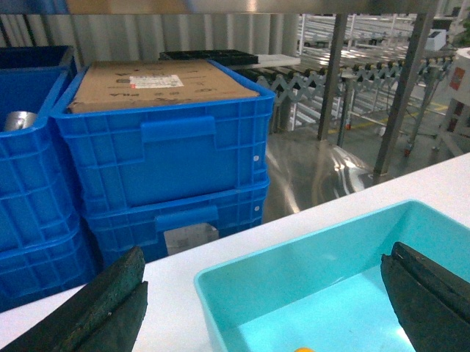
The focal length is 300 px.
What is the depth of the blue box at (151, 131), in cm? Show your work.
Physical span ~ 29.7 cm
Edge pixels: (70, 147), (271, 110)
Span in the image = sqrt((271 - 70)**2 + (147 - 110)**2) = 204 px
Distance = focal length * physical span / span in the image = 300 * 29.7 / 204 = 43.7 cm
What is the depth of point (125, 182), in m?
0.446
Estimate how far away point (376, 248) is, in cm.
40.3
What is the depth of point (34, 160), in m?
0.351
